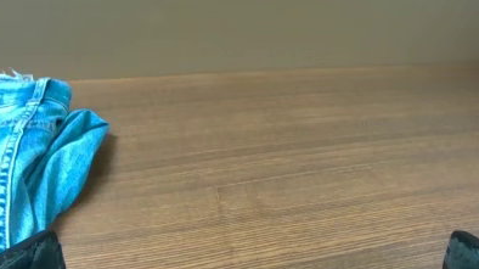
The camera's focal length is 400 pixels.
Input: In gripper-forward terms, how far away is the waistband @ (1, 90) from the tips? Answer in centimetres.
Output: 31.4 cm
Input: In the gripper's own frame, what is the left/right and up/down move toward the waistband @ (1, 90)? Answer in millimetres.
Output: 273 mm left and 91 mm down
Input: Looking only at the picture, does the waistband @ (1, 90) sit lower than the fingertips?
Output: no
